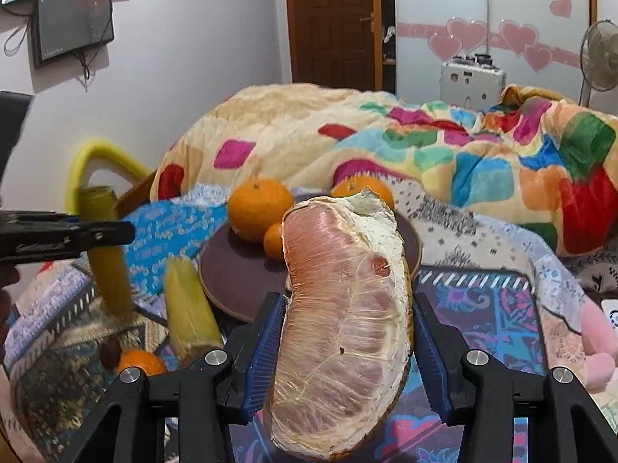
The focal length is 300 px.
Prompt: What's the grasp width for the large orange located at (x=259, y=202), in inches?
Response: 2.5 inches

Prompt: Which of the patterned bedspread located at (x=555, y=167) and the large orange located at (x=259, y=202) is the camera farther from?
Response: the patterned bedspread

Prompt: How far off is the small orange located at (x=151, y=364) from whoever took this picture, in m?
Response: 0.147 metres

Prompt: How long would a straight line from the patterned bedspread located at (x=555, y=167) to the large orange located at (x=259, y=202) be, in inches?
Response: 21.0 inches

